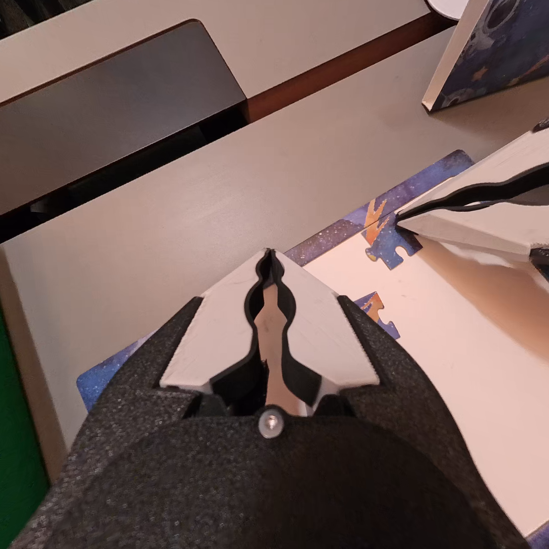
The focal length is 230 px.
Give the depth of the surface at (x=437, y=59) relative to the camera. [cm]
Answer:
Around 17.8 cm.
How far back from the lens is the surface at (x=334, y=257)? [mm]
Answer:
Looks like 154 mm.
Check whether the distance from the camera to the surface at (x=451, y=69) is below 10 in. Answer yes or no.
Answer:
yes
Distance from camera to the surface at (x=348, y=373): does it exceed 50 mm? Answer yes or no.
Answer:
yes
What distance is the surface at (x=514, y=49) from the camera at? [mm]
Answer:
It's about 144 mm away.
